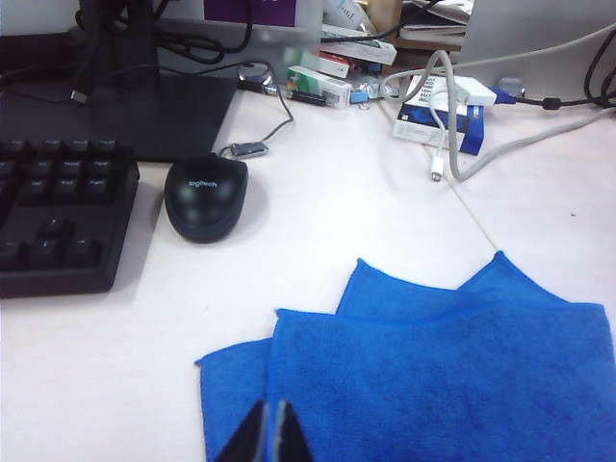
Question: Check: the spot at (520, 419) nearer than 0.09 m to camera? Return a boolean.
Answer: false

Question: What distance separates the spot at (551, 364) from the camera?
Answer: 0.237 m

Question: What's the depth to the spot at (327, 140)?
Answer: 0.476 m

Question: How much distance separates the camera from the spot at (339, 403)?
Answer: 0.216 m

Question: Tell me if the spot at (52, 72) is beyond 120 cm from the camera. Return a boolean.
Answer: false

